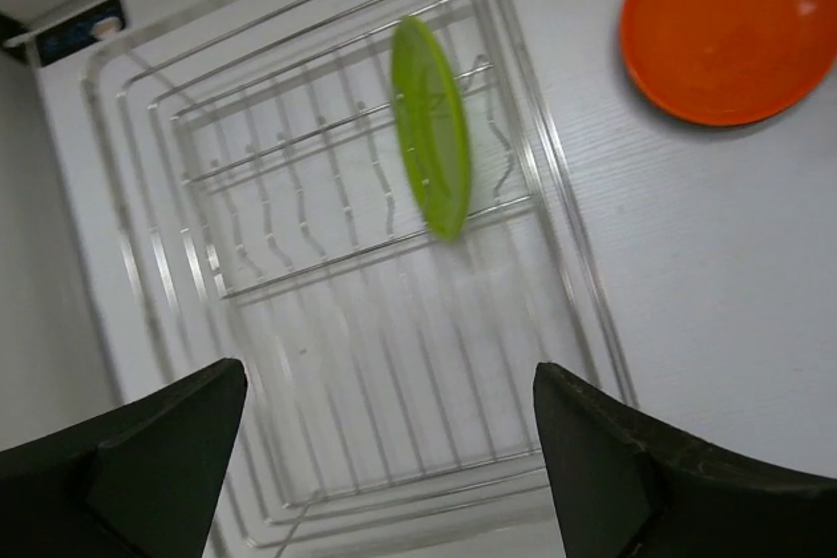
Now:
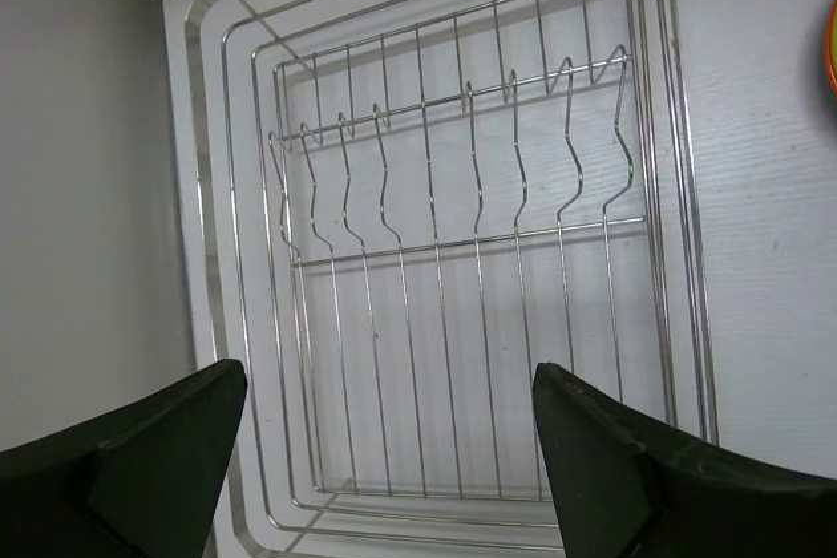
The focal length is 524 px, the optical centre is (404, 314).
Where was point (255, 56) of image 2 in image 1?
[155, 107]
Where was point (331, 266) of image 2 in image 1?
[263, 291]
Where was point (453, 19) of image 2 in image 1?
[333, 52]
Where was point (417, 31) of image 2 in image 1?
[303, 66]
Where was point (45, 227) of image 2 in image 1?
out of view
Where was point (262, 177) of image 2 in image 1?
[181, 218]
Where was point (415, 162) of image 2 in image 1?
[323, 183]
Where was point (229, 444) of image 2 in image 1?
on the gripper
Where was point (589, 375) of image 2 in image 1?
[512, 342]
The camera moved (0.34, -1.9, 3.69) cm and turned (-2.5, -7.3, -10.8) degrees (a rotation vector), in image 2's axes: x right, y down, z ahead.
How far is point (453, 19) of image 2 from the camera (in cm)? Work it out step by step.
Match in image 1: (333, 52)
Lens distortion: small
With the camera's turn undone = (333, 52) rotated by (2.5, 7.3, 10.8) degrees = (452, 21)
Disparity in y = 21 - 19 = 2 px, too small to triangulate
Depth by eye ≈ 40.7 cm
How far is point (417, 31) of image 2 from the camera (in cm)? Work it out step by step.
Match in image 1: (303, 66)
Lens distortion: small
With the camera's turn undone = (303, 66) rotated by (2.5, 7.3, 10.8) degrees = (420, 32)
Disparity in x = 420 - 417 = 3 px, too small to triangulate
Depth by eye ≈ 41.8 cm
